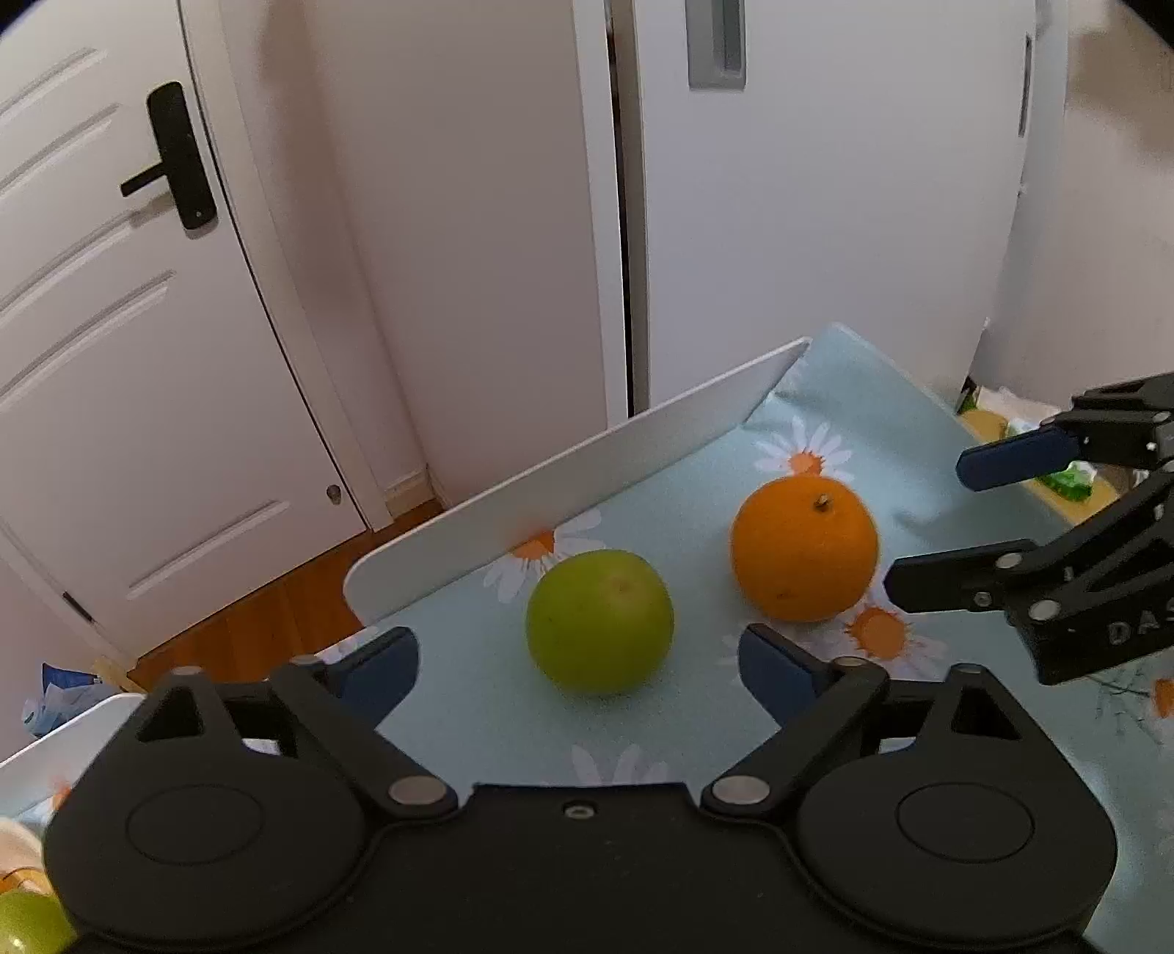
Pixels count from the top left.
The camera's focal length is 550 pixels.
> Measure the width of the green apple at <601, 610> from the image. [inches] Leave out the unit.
1.9
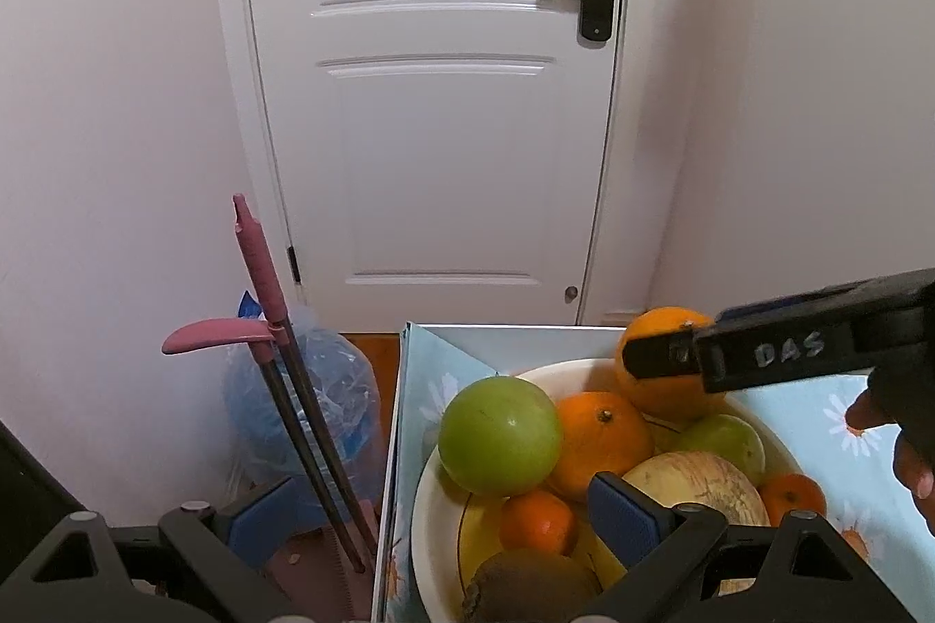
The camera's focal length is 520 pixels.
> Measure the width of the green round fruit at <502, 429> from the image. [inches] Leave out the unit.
2.0
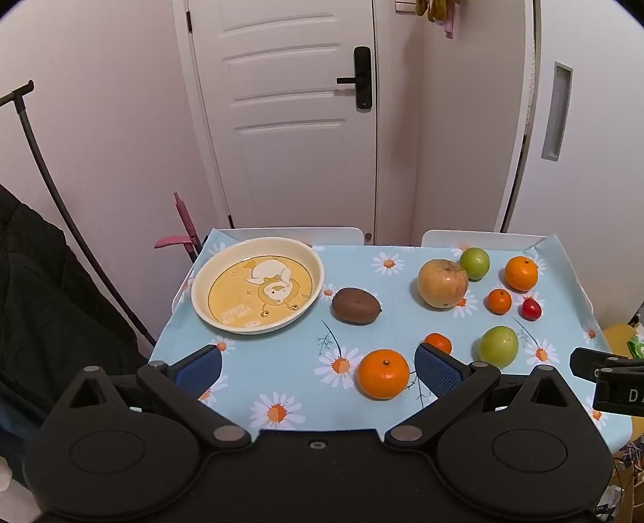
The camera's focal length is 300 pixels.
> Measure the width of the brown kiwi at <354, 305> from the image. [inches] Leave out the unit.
1.8
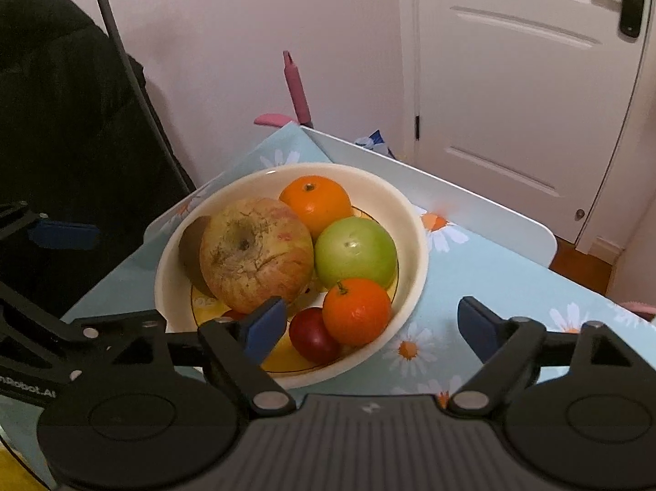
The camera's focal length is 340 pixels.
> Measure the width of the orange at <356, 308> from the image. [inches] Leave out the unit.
1.4
